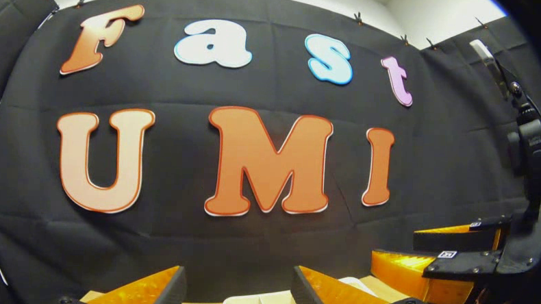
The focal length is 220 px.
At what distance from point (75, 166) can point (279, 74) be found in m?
0.67

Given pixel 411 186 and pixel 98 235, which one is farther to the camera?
pixel 411 186

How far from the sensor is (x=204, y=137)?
1.771 ft

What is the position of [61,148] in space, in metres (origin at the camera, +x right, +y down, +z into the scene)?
(-0.586, -0.028, 0.411)

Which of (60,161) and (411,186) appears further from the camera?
(411,186)

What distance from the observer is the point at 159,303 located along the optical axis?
69 mm

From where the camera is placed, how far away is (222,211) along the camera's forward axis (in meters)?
0.54

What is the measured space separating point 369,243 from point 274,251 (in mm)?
360

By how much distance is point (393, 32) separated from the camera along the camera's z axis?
31.56 inches

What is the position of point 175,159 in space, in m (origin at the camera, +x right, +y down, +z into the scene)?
(-0.238, 0.018, 0.514)

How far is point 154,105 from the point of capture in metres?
0.51

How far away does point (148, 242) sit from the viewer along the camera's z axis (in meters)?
0.48

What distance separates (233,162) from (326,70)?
46.3 centimetres

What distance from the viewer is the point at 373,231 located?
67.0 cm

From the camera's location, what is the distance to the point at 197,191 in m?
0.52

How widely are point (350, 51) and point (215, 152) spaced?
656mm

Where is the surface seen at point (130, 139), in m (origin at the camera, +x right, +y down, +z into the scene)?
(-0.357, -0.044, 0.480)

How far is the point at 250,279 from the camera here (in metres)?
0.56

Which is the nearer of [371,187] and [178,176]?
[178,176]

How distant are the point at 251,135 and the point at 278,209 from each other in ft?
0.78

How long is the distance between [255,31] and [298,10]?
0.25m
